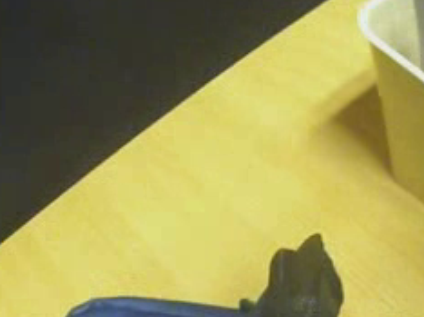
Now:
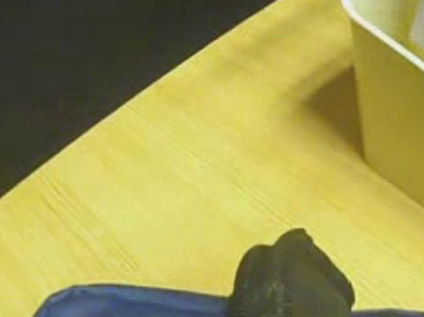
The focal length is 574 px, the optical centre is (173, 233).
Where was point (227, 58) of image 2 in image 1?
[259, 72]
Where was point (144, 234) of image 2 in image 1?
[176, 247]
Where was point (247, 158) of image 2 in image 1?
[278, 174]
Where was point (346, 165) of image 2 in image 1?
[374, 181]
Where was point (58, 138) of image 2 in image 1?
[97, 153]
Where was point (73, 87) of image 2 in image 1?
[108, 105]
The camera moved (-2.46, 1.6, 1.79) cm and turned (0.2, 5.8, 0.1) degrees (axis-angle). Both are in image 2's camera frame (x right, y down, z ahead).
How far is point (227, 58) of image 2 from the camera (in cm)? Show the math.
In image 1: (259, 72)
Lens distortion: too large to triangulate
Estimated depth ≈ 62.2 cm
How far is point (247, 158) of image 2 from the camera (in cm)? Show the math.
In image 1: (278, 174)
Lens distortion: too large to triangulate
Estimated depth ≈ 54.5 cm
